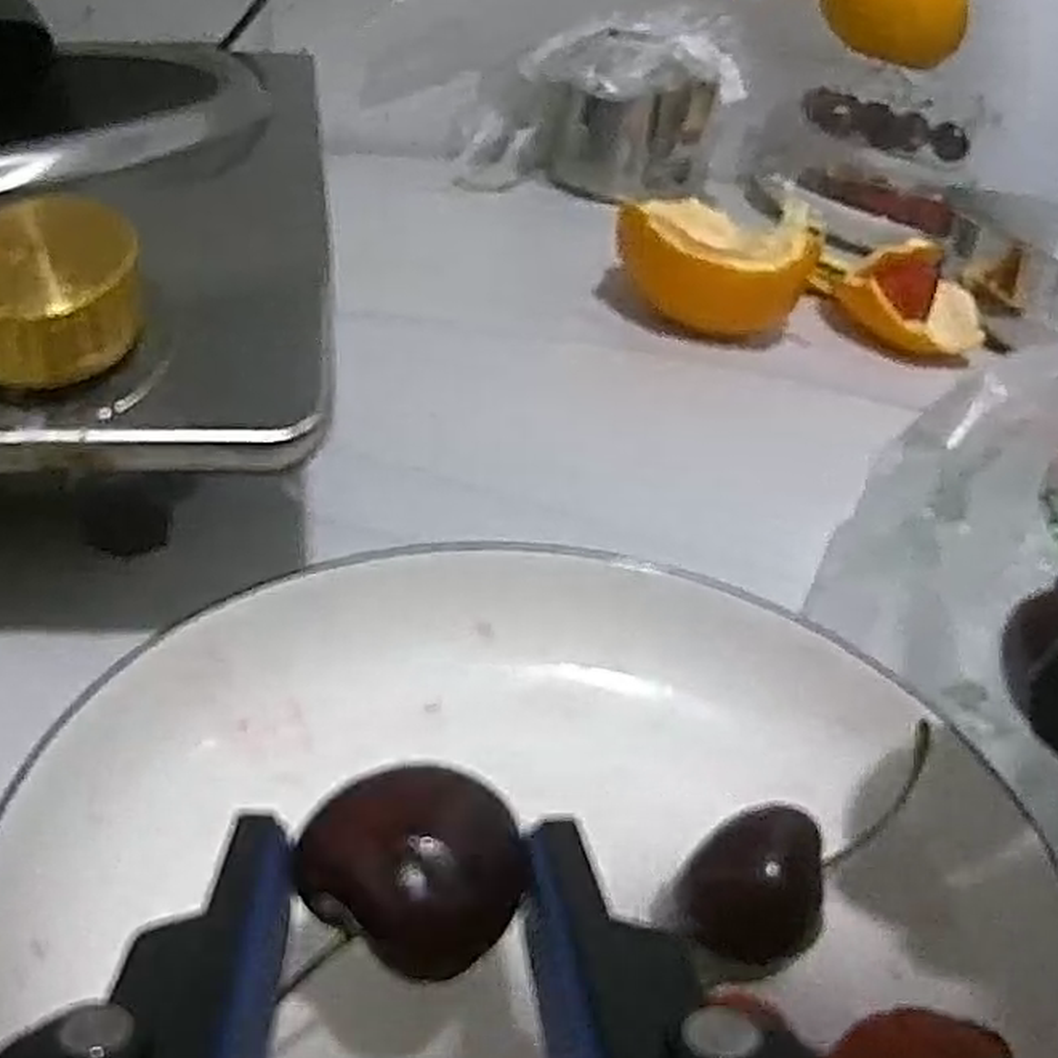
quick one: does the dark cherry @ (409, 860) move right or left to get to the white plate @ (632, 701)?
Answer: right
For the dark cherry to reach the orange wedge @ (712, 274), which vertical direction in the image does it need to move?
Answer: up
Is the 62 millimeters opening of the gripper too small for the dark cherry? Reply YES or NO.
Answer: NO
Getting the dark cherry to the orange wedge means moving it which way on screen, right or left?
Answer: right
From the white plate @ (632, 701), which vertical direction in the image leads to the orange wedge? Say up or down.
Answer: up
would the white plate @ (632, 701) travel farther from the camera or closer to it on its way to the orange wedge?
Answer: farther
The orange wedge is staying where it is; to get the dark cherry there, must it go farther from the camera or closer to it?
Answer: farther
